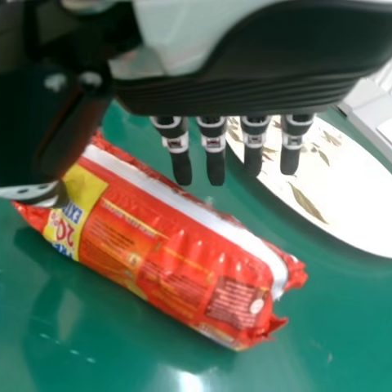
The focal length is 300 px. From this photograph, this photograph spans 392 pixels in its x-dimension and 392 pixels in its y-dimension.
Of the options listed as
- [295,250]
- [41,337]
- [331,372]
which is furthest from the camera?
[295,250]

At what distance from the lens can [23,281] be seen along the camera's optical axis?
13.6cm

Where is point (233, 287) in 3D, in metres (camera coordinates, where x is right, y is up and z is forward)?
(0.015, -0.039, 0.125)

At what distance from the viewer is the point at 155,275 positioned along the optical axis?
0.420 ft

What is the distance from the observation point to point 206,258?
0.424ft

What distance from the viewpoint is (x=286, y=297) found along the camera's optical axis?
0.187 meters

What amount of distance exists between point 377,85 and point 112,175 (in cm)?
68.2

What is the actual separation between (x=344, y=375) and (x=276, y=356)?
0.165 feet

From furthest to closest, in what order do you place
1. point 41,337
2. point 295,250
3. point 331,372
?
point 295,250 → point 331,372 → point 41,337

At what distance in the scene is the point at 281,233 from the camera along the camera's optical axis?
0.231 metres

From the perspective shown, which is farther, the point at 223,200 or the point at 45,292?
the point at 223,200

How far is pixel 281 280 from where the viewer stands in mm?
131

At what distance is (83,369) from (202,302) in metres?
0.061

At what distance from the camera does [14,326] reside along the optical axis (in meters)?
0.118

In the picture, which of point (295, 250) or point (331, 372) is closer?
point (331, 372)

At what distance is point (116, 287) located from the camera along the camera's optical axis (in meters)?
0.153

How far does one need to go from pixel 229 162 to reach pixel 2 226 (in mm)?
194

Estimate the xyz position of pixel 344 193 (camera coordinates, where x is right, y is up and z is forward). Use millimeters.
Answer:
(172, 2, 327)

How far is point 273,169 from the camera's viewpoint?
0.298m

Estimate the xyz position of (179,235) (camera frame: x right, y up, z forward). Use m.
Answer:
(-0.008, -0.017, 0.133)

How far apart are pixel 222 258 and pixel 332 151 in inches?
13.33

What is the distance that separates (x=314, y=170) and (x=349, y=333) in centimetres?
20.2

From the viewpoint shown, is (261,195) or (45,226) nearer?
(45,226)
